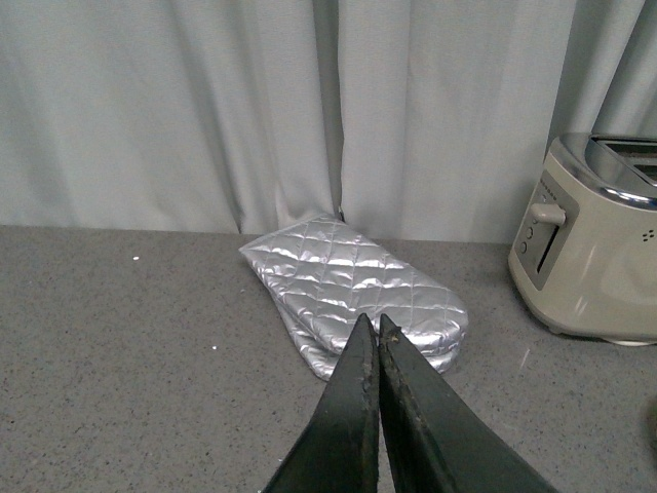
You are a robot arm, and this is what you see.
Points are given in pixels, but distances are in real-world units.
How far is the spot at 300,389 from the spot at 295,407?

The straight-line distance between the spot at 300,389 and the spot at 295,407 is 20 mm.

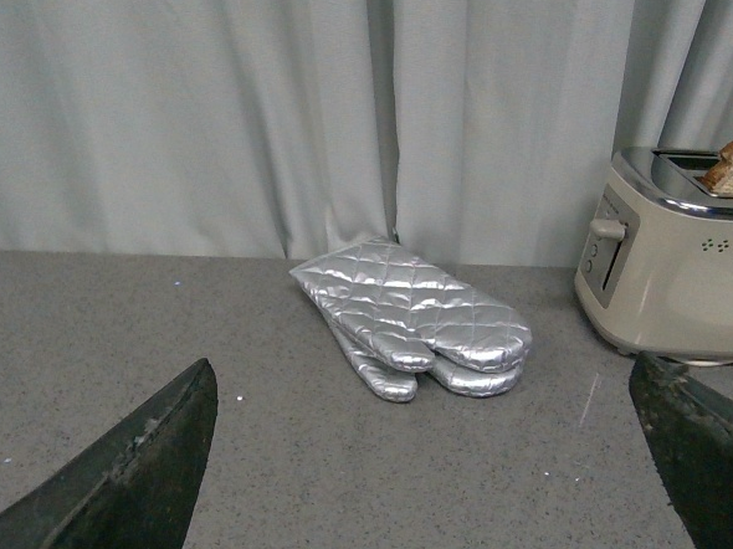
How far is the spot at 93,210 from the spot at 595,477?

The straight-line distance between the spot at 93,210 and the spot at 595,477 is 667 mm.

